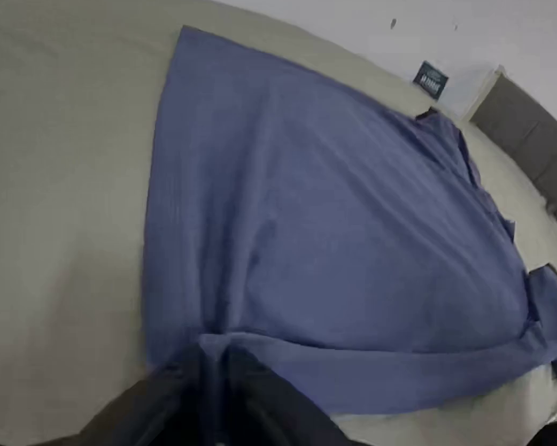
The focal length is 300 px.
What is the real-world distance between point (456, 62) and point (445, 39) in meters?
0.13

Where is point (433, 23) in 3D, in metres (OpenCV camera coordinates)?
(0.676, -0.790, 0.979)

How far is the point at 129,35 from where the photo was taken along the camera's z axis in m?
0.30

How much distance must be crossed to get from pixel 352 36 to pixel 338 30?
0.205ft

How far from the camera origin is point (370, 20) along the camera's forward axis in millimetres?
955

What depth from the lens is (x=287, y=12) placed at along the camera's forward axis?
35.36 inches

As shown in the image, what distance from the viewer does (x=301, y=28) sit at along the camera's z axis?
948mm

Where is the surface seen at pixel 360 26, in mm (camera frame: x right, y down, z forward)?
(338, -722, 970)

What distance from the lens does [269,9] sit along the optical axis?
2.884 feet

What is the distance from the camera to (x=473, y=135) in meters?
0.98

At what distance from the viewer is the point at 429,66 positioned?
3.688 feet

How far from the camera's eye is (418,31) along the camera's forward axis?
1004mm

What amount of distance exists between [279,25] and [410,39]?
61.7 centimetres

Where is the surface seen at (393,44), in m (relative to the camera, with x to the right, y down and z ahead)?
(0.491, -0.697, 1.040)

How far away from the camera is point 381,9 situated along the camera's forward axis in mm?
928
